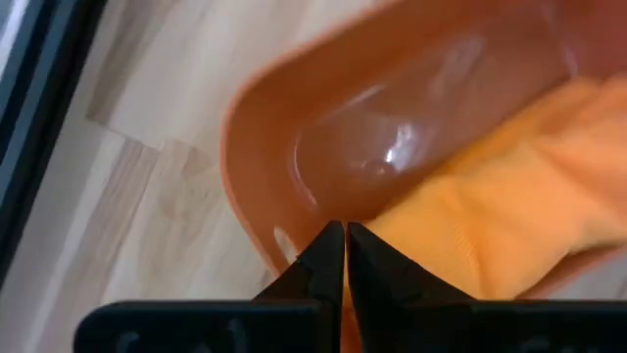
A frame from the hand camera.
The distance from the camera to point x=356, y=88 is 17.3 cm.
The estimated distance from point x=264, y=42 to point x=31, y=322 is 20.6 cm.
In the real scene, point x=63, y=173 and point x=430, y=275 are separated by 19.5 cm, point to point.
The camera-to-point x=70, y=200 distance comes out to 17.4 cm.
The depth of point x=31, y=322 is 18.0 cm.
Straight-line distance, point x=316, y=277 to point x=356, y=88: 13.0 cm.
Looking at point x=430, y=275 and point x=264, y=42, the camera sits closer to point x=430, y=275.
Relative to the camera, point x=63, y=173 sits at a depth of 17.2 cm.
